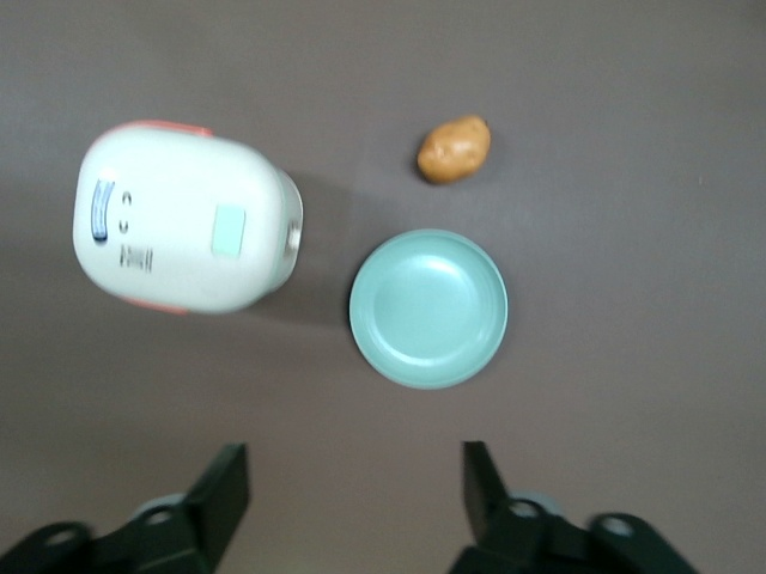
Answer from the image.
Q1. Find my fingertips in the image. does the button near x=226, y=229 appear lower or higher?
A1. In the image, the button near x=226, y=229 appears higher than the fingertips.

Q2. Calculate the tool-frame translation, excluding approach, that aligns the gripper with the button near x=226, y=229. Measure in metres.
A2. Move the gripper 0.135 m to the left and 0.072 m up.

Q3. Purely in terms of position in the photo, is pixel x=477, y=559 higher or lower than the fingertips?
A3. In the photo, pixel x=477, y=559 appears lower than the fingertips.

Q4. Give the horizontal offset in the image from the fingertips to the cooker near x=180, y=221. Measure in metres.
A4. Maybe 0.177 m to the left.

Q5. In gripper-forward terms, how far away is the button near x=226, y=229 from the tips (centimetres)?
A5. 26.5 cm.

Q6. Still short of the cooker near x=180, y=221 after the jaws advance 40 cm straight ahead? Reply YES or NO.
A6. NO

